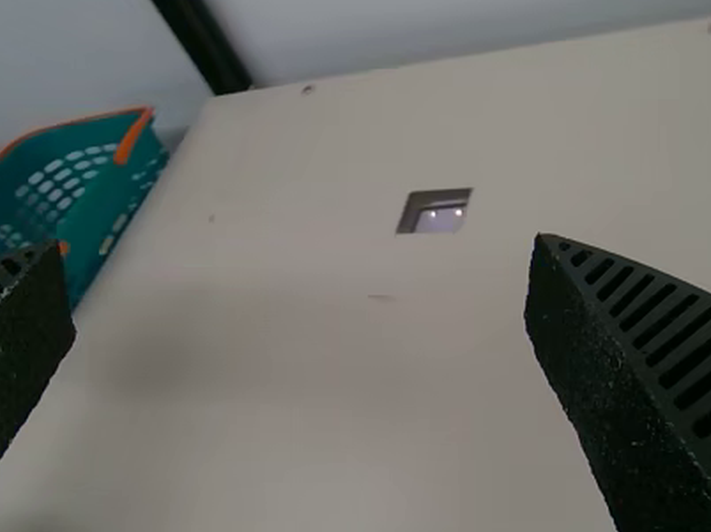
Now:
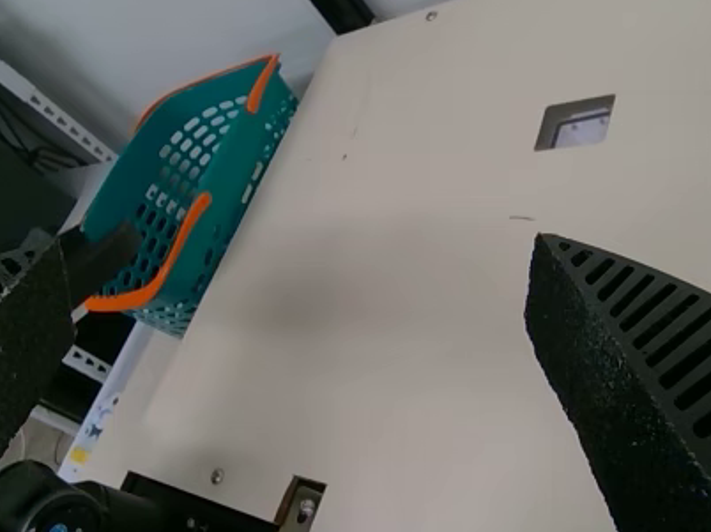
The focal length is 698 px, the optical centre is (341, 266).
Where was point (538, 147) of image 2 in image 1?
[399, 230]
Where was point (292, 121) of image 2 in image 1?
[161, 175]
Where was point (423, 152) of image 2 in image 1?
[291, 223]
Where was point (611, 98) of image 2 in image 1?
[468, 190]
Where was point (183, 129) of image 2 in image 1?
[43, 170]
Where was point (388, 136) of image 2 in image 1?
[257, 203]
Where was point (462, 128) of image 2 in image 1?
[330, 203]
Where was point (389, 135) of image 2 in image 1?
[259, 201]
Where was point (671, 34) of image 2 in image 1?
[523, 138]
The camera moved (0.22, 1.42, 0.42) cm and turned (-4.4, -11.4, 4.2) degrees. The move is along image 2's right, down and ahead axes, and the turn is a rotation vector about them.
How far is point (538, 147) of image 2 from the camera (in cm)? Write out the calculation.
In image 1: (399, 230)
Lens distortion: small
Without the rotation = (399, 230) rotated by (4.4, 11.4, -4.2) degrees = (539, 164)
Parallax in y = 164 - 147 = 17 px
Pixels from centre = 164 - 266 = -102 px
Depth = (focal length × move down - pixels from centre × move ahead) / parallax = (698 × 1.42 - (-102) × 0.42) / 17 = (991.16 - (-42.84)) / 17 = 1034 / 17 = 60.8 cm
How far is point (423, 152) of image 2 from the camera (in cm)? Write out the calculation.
In image 1: (291, 223)
Lens distortion: small
Without the rotation = (291, 223) rotated by (4.4, 11.4, -4.2) degrees = (425, 167)
Parallax in y = 167 - 152 = 15 px
Pixels from centre = 167 - 266 = -99 px
Depth = (focal length × move down - pixels from centre × move ahead) / parallax = (698 × 1.42 - (-99) × 0.42) / 15 = (991.16 - (-41.58)) / 15 = 1032.74 / 15 = 68.8 cm
